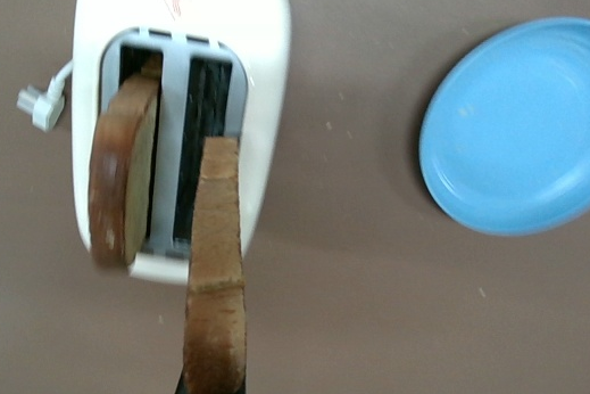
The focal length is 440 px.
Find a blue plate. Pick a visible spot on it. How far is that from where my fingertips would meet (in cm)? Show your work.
Where the fingertips would meet: at (213, 384), depth ≈ 16.4 cm
Blue plate: at (516, 128), depth ≈ 41.1 cm
Forward = object depth − fingertip depth = 41.1 − 16.4 = 24.7 cm
Right of the fingertips ≈ 26.9 cm
Down from the fingertips ≈ -14.7 cm
Straight-line distance = √(forward² + right² + down²) = √(24.7² + 26.9² + (-14.7)²) = 39.4 cm
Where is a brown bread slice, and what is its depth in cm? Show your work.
Position in the image: (215, 281)
Edge pixels: (189, 272), (242, 272)
Apparent size = 242 − 189 = 53 px
Physical size ≈ 1.6 cm
Distance = focal length × physical size ÷ apparent size = 440 × 1.6 ÷ 53 = 13.3 cm
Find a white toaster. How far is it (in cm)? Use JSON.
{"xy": [260, 78], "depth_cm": 25.9}
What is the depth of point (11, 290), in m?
0.533
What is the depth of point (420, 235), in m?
0.474
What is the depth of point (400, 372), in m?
0.560
